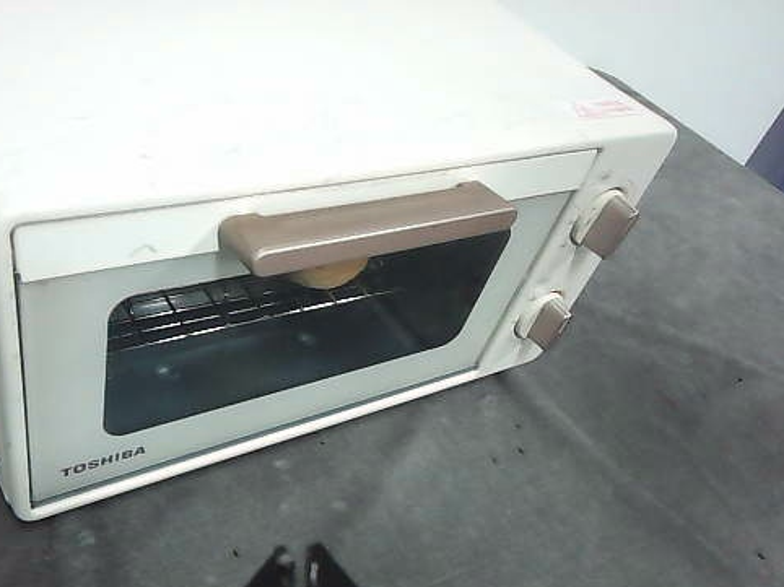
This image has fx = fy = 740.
Compute the x-y correction (end-effector frame, no approach) needed to point the gripper at the handle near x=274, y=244. In metres, please. A rough figure will do. 0.01 meters to the left, then 0.03 meters up
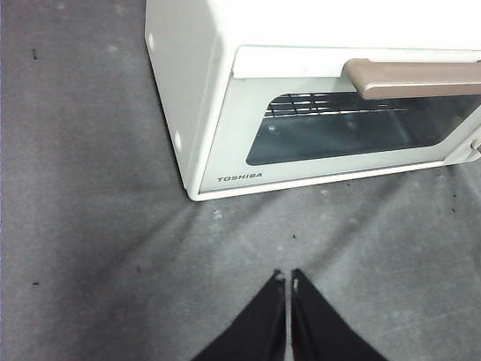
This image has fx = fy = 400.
Compute the x-y correction (end-effector frame, no approach) needed to point the gripper at the handle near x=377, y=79. In metres, please. A rough figure will do. 0.05 meters to the right, then 0.05 meters up
